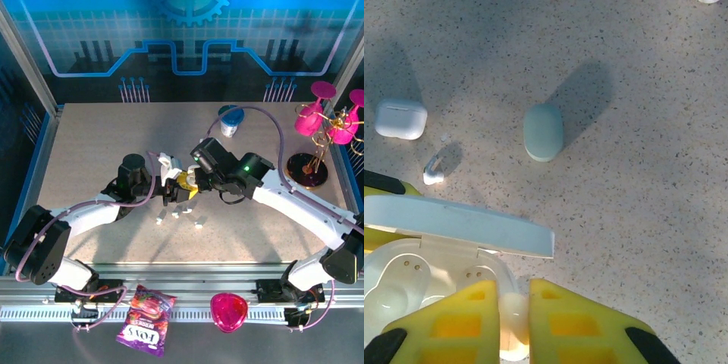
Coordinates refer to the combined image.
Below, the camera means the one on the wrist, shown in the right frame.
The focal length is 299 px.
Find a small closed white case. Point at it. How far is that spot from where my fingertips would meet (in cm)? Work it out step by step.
Where the fingertips would meet: at (514, 296), depth: about 9.3 cm
Small closed white case: at (401, 119), depth: about 33.1 cm
Forward = object depth - fingertip depth = 33.1 - 9.3 = 23.8 cm
Right of the fingertips: about -12.3 cm
Down from the fingertips: about -10.9 cm
Straight-line distance = sqrt(forward^2 + right^2 + down^2) = sqrt(23.8^2 + (-12.3)^2 + (-10.9)^2) = 28.9 cm
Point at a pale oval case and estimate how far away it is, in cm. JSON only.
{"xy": [543, 132], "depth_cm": 30.4}
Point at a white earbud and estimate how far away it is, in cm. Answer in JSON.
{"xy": [515, 328], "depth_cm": 8.0}
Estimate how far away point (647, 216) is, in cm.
30.4
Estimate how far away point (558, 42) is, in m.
0.35
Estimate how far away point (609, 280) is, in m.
0.30
